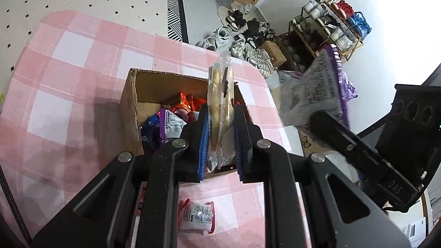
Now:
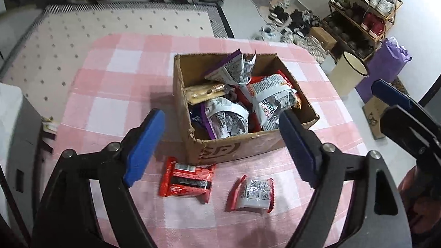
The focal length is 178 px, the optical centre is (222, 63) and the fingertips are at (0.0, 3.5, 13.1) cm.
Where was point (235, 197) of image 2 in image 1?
[179, 219]
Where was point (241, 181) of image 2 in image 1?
[184, 204]
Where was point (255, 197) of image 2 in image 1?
[199, 221]
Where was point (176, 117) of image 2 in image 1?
[122, 131]
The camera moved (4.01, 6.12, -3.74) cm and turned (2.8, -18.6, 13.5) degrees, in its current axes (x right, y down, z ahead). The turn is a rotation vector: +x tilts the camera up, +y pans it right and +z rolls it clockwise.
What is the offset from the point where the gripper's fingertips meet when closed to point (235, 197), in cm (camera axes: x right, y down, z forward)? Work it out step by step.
Same point in image 1: (179, 219)
Lens distortion: too large to triangulate
Depth by eye ≈ 25.0 cm
Right of the camera ≈ 2.3 cm
Down from the camera ≈ 24.0 cm
From the fingertips = (right, down, depth) − fingertips = (2.3, 24.0, 25.0) − (0.0, 3.5, 13.1) = (2.3, 20.5, 11.9) cm
If I closed now, would that point be between the fingertips? no
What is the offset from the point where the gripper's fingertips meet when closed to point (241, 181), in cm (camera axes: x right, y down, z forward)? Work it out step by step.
Same point in image 1: (184, 204)
Lens distortion: too large to triangulate
Depth by eye ≈ 27.5 cm
Right of the camera ≈ 3.5 cm
Down from the camera ≈ 21.8 cm
From the fingertips = (right, down, depth) − fingertips = (3.5, 21.8, 27.5) − (0.0, 3.5, 13.1) = (3.5, 18.3, 14.4) cm
If I closed now, would that point be between the fingertips? no
